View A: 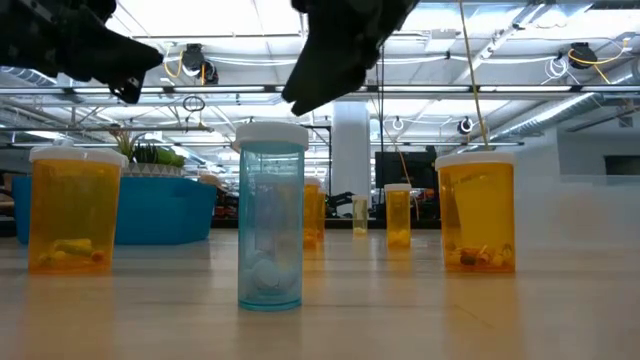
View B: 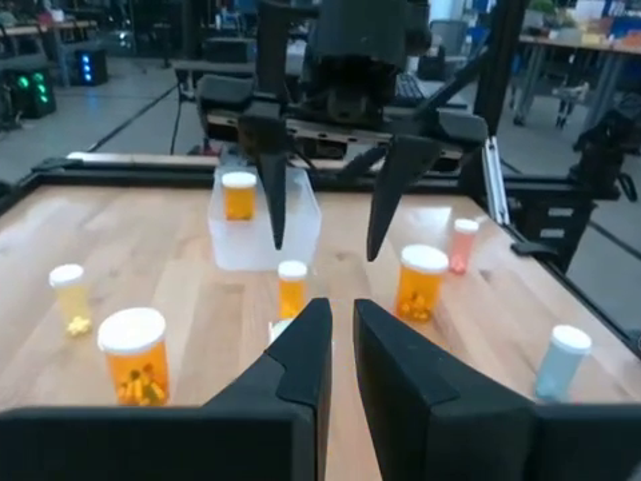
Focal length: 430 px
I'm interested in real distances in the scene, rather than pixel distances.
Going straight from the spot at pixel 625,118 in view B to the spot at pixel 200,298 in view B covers 68.1 centimeters.
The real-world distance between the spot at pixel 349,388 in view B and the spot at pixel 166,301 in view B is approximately 20.8 centimeters.
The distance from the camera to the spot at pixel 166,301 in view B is 43.5 centimeters.
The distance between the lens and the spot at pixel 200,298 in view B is 44.2 centimeters.
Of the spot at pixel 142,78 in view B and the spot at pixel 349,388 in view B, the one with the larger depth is the spot at pixel 142,78 in view B.
